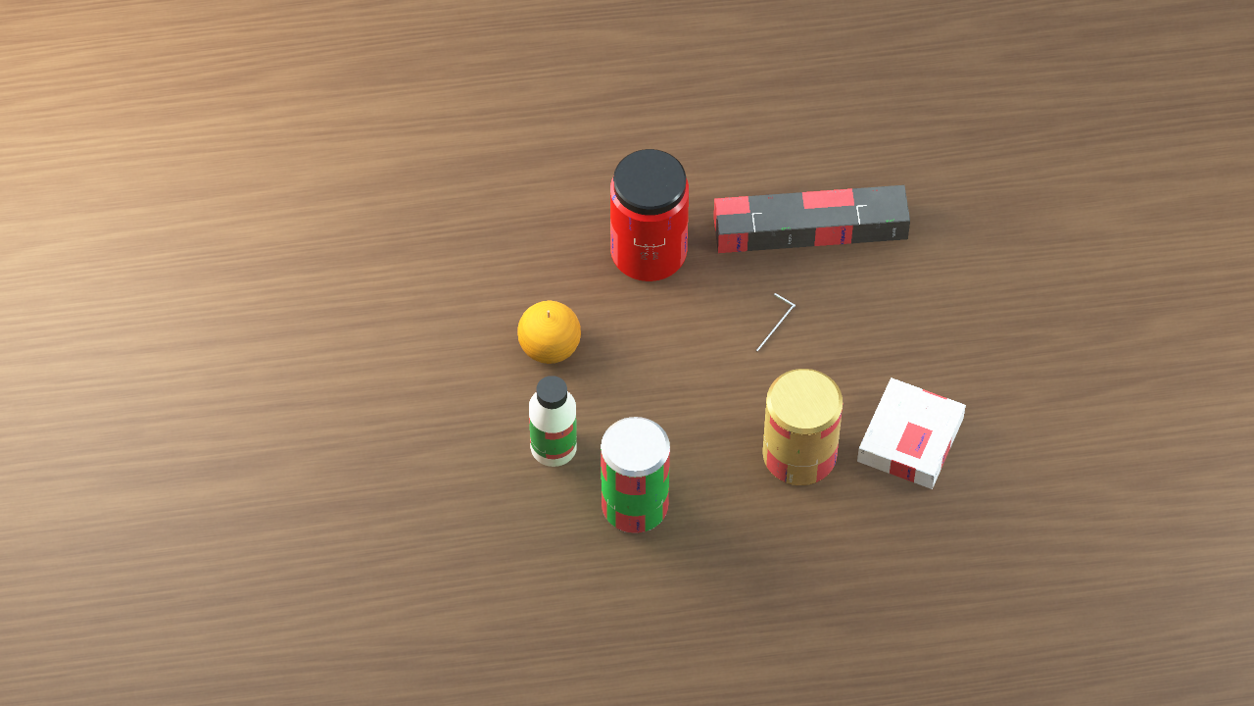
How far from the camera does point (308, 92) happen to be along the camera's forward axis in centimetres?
358.9

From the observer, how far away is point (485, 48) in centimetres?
362.0

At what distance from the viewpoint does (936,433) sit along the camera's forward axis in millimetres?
3341

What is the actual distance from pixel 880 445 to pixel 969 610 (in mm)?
189

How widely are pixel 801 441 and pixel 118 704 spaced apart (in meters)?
0.703

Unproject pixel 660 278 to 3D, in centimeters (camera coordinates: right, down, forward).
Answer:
(3.5, -7.6, 345.9)

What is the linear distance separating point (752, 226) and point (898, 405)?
0.824 ft

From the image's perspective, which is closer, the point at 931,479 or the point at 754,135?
the point at 931,479

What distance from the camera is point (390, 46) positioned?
362.1 cm

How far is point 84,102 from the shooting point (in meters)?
3.582

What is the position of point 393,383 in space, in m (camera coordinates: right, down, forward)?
(-0.236, 0.031, 3.402)

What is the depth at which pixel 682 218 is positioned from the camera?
11.126 feet

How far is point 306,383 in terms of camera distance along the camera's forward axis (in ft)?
11.161

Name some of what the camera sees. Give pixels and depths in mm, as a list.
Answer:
- bottle (553, 423): 3283 mm
- box (911, 433): 3341 mm

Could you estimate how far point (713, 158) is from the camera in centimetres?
354.6

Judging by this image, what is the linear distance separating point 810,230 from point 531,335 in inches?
12.48

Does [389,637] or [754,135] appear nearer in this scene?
[389,637]
